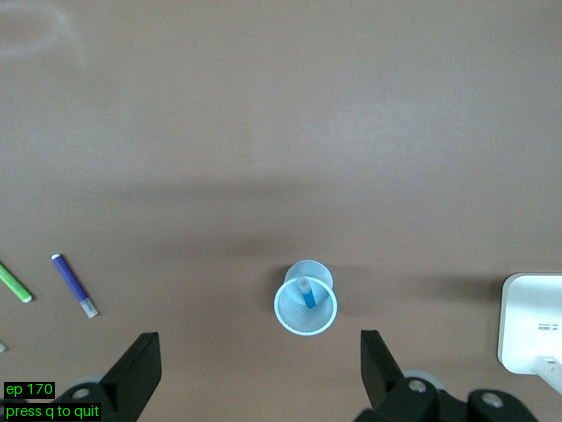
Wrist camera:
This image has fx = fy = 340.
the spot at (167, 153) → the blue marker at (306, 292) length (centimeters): 32.9
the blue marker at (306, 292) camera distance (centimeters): 56.5
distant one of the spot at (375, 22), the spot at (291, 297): spot at (291, 297)
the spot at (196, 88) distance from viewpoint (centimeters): 54.5
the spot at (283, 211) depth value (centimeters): 56.3
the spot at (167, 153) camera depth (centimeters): 56.9
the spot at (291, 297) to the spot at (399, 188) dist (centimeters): 25.2
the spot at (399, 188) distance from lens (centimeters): 53.7
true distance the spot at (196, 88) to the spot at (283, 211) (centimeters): 24.3
